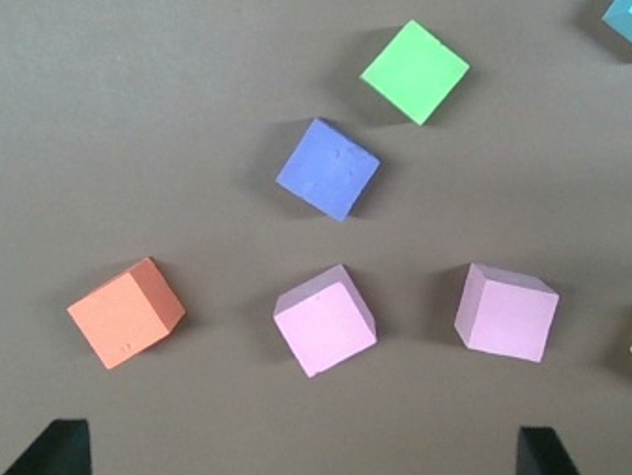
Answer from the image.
After mirroring the image horizontally, which of the two has the smaller x coordinate, the green block at pixel <416, 70> or the orange cube at pixel <129, 313>?

the green block

Suppose the orange cube at pixel <129, 313> gets nudged to the left in the picture; would it end up more centred?

no

